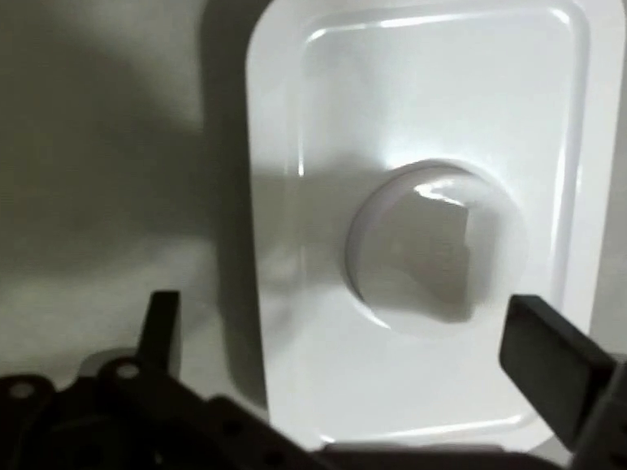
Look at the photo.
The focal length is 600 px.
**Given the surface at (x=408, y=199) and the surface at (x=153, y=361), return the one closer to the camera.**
the surface at (x=153, y=361)

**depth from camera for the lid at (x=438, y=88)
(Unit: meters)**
roughly 0.196 m

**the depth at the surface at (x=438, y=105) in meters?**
roughly 0.198 m

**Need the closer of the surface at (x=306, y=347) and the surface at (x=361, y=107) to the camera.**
the surface at (x=361, y=107)

